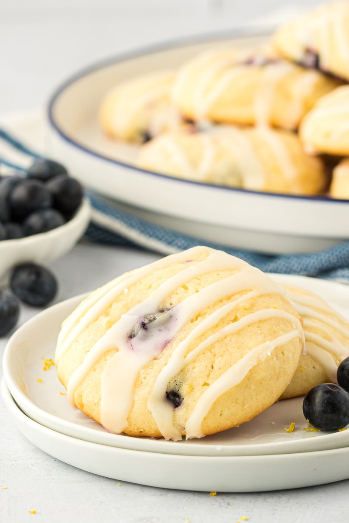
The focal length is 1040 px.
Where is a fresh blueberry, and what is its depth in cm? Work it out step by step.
Position in the image: (33, 284)
Edges: (12, 271), (54, 297)
Size in pixels = √((54 - 12)² + (297 - 271)²) = 49 px
Real size ≈ 1.7 cm
Depth = focal length × real size / size in pixels = 1040 × 1.7 / 49 = 36.1 cm
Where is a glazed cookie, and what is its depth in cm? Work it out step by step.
Position in the image: (181, 347)
Edges: (57, 371), (300, 321)
Size in pixels = √((300 - 57)² + (371 - 321)²) = 248 px
Real size ≈ 6.3 cm
Depth = focal length × real size / size in pixels = 1040 × 6.3 / 248 = 26.4 cm
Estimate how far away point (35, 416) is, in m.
0.261
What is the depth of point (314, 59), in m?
0.457
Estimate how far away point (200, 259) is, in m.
0.281
